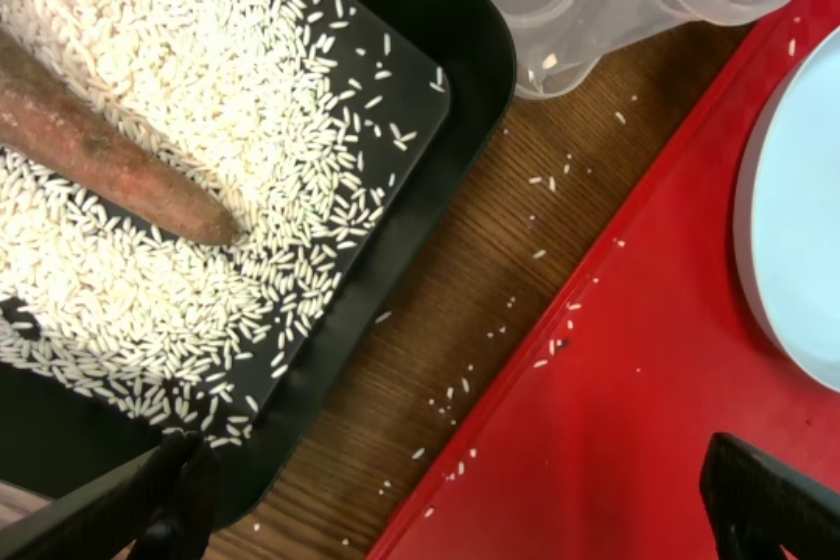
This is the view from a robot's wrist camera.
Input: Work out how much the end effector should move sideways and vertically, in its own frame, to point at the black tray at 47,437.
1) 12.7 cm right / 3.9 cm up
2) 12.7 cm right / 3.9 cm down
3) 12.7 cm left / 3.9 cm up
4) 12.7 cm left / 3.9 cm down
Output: 4)
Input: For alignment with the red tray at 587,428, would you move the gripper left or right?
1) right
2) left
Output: 1)
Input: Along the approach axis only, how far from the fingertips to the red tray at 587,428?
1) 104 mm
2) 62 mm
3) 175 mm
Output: 1)
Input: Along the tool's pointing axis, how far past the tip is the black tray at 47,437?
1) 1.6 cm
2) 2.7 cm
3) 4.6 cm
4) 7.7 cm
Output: 3)
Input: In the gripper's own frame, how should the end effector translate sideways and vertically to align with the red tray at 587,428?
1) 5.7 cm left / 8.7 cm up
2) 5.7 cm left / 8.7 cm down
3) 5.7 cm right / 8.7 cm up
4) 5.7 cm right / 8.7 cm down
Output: 4)
